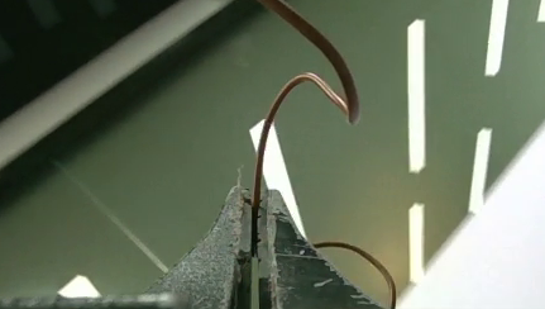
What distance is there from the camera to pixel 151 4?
61.29 inches

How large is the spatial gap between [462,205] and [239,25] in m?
0.832

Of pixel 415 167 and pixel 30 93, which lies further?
pixel 30 93

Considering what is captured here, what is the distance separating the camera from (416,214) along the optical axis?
1060 mm

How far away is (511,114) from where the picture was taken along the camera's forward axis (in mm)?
1190

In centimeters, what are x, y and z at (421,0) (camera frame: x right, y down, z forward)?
(41.5, -42.9, 151.8)

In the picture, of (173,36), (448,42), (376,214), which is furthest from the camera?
(173,36)

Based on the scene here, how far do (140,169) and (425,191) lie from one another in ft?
2.093

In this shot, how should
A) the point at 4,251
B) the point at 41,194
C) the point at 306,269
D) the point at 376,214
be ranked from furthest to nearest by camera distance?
the point at 41,194
the point at 4,251
the point at 376,214
the point at 306,269

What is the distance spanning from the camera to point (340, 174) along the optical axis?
1162 millimetres

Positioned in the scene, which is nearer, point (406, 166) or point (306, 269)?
point (306, 269)

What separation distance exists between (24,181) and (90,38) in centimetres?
43.1

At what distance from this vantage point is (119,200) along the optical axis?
1219 mm

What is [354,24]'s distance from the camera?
149.1 centimetres

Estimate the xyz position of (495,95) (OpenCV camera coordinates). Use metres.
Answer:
(0.500, -0.133, 1.235)

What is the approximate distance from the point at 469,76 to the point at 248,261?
129.8cm

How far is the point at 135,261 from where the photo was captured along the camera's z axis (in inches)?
43.72

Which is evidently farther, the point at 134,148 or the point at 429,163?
the point at 134,148

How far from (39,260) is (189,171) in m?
0.369

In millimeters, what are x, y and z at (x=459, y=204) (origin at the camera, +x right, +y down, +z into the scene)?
(357, 95, 1056)

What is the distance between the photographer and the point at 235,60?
1480mm

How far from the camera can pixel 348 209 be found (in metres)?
1.098

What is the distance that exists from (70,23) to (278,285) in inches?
58.70
